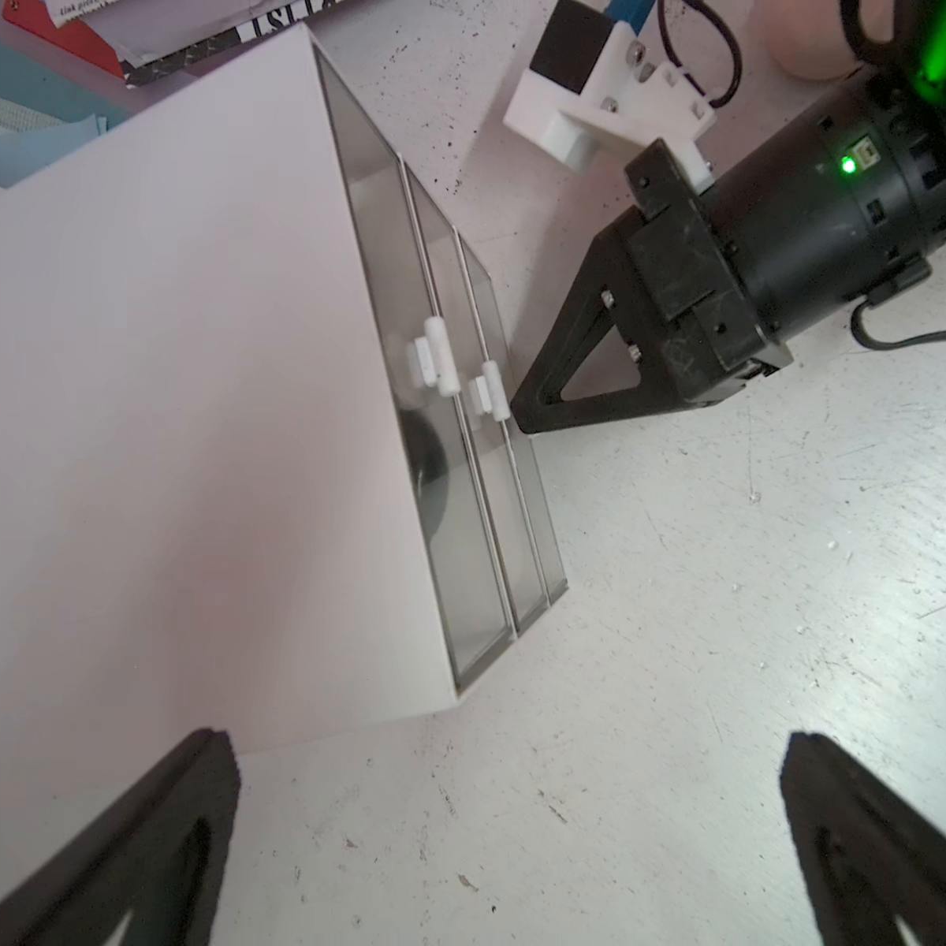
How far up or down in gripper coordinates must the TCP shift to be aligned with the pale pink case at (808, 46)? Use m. up: 0.136 metres
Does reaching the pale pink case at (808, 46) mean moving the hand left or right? right
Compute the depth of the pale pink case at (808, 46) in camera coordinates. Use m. 0.232 metres
